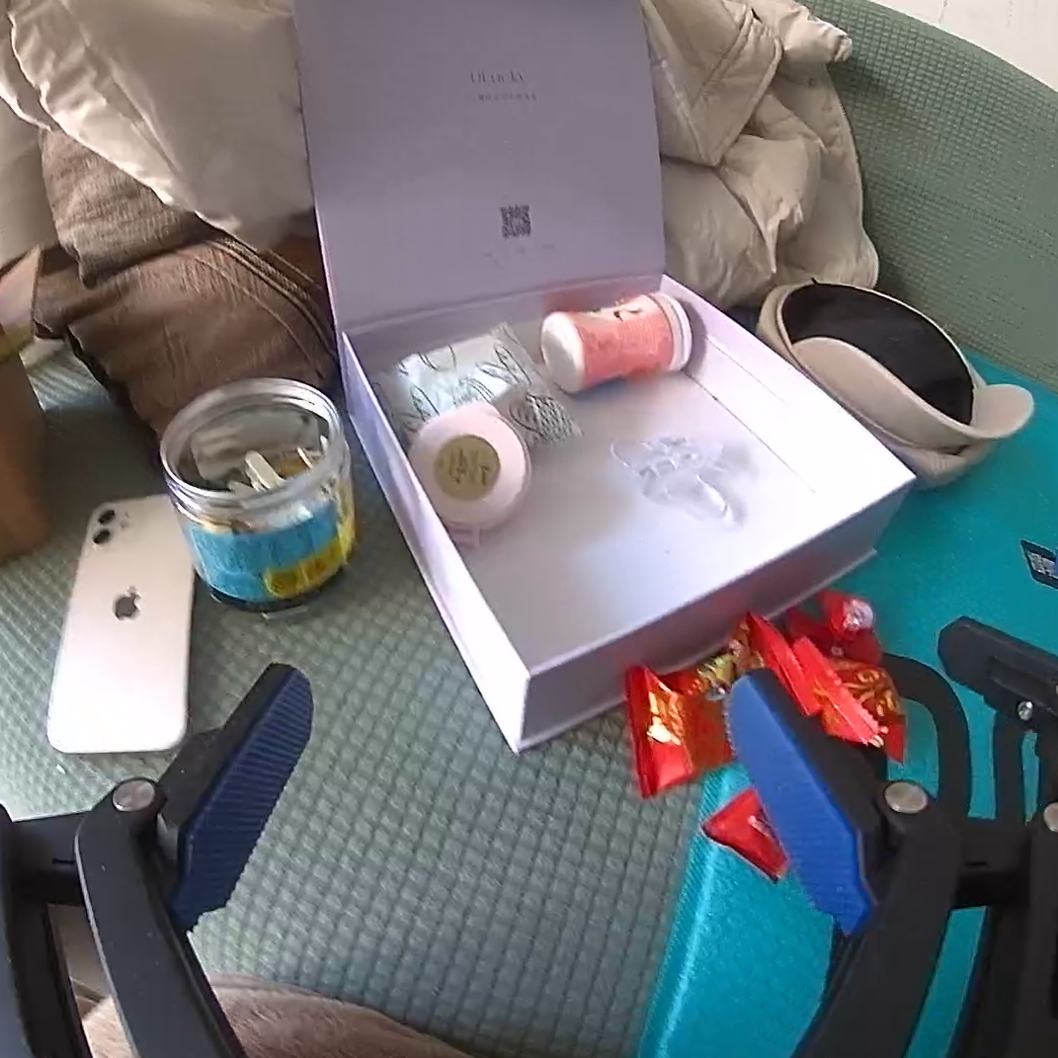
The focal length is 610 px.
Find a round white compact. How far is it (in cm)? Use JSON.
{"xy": [468, 454], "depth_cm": 27.2}
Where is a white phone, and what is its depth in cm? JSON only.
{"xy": [117, 694], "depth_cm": 20.7}
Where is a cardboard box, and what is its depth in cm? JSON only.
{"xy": [512, 97], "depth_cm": 29.5}
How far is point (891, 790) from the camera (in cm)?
6.8
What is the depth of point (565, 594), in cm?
26.9
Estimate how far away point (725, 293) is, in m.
0.423
